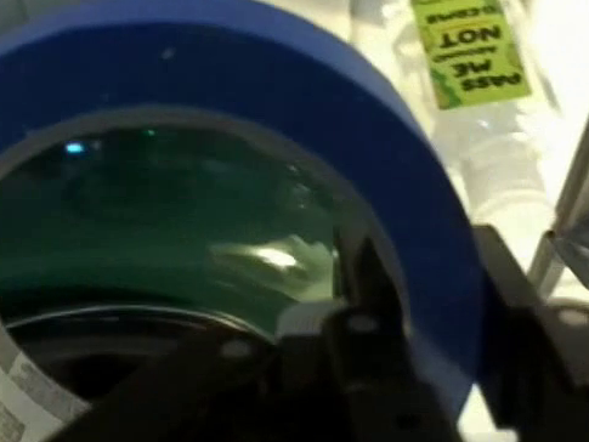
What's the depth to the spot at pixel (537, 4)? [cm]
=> 31.9 centimeters.
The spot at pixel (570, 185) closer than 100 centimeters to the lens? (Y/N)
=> Y.
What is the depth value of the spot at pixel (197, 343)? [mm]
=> 123 millimeters.
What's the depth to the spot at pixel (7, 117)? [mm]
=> 126 millimeters.
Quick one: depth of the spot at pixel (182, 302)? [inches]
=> 11.3 inches.
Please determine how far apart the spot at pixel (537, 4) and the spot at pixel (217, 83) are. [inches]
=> 8.9 inches.
